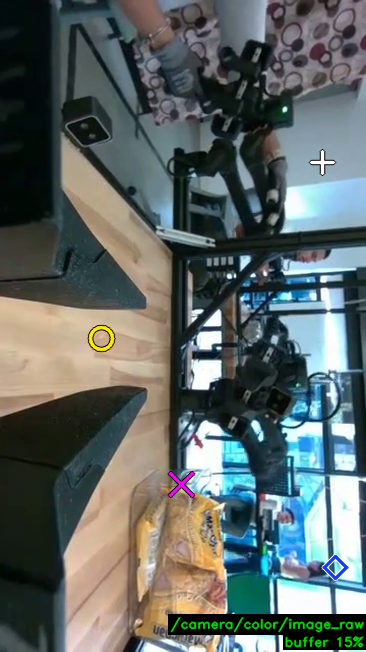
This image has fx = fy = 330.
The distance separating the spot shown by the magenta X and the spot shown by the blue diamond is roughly 3.7 meters.
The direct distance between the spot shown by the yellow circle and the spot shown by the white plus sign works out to 3.6 meters.
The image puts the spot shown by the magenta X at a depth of 0.6 meters.
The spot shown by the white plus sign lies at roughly 3.3 meters from the camera.
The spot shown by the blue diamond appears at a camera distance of 3.2 meters.
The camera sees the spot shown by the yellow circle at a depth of 0.4 meters.
